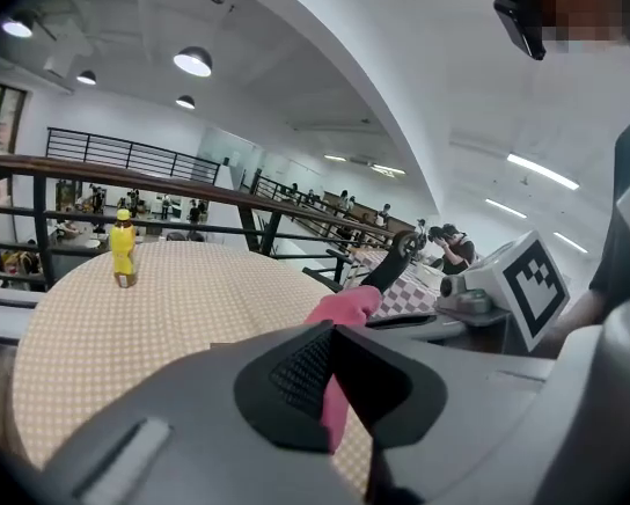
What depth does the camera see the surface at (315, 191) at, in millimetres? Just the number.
6961
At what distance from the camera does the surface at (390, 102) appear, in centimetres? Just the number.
131.3
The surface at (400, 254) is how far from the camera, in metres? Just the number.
0.997
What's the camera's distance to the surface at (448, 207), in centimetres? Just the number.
508.7
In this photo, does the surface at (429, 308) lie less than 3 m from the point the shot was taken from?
yep
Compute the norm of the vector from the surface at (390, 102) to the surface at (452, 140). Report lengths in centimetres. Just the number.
330.5
